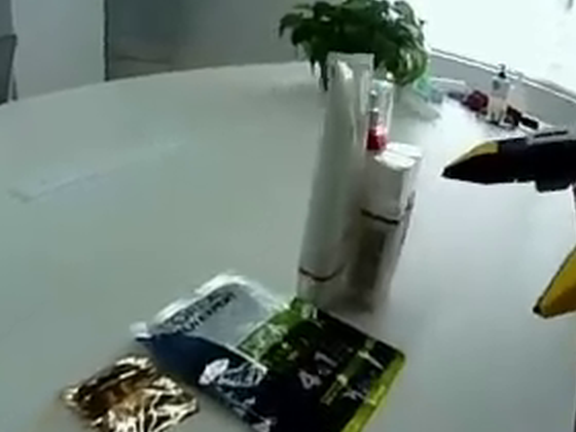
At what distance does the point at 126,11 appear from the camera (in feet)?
10.328

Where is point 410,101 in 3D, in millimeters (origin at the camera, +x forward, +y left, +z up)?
(1101, -328, 307)

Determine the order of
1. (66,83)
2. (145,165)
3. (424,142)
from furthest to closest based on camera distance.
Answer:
(66,83) > (424,142) > (145,165)

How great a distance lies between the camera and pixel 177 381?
0.241m

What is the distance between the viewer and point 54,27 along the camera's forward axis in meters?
2.359

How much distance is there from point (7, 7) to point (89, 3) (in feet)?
1.905

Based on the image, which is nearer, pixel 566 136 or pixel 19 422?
pixel 19 422

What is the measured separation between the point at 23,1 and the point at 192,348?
2.814 metres

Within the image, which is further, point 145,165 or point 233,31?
point 233,31

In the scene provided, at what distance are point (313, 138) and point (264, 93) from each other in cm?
38.0

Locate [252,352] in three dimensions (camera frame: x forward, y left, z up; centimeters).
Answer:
(26.8, 2.2, -8.7)

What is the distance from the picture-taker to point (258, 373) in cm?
25.3

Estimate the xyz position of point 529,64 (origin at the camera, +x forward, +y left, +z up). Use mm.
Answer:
(2037, -1346, 868)

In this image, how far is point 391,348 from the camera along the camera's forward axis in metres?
0.289

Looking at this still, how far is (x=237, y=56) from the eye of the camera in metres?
2.858

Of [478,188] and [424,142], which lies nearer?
[478,188]

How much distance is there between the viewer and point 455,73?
224.2 centimetres

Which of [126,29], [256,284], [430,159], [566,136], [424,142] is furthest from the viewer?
[126,29]

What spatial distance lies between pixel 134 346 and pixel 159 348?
1.9 centimetres

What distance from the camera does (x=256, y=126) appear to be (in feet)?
2.501

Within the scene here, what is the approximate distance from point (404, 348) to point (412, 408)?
0.182ft

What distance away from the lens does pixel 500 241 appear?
48.0 centimetres

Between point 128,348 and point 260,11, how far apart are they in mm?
2807
